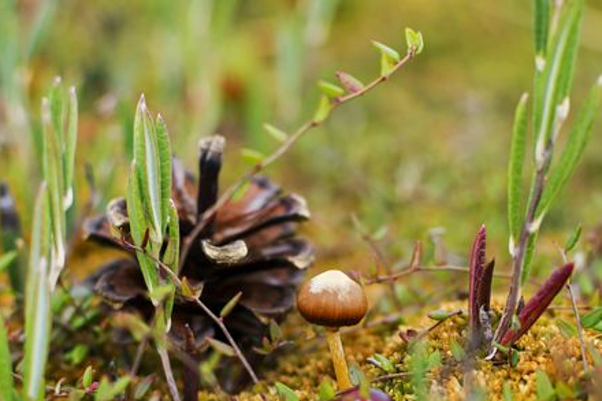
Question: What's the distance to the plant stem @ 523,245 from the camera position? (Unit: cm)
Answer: The camera is separated from the plant stem @ 523,245 by 17.7 cm.

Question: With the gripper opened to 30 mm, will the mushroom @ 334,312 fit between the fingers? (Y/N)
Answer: Y

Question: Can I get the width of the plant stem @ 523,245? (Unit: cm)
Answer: The width of the plant stem @ 523,245 is 0.2 cm.

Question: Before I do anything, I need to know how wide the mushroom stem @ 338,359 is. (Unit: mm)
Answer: The width of the mushroom stem @ 338,359 is 2 mm.

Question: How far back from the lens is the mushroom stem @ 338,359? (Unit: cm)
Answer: The camera sees the mushroom stem @ 338,359 at a depth of 18.7 cm.

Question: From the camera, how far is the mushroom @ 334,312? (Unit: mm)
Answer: The depth of the mushroom @ 334,312 is 179 mm.

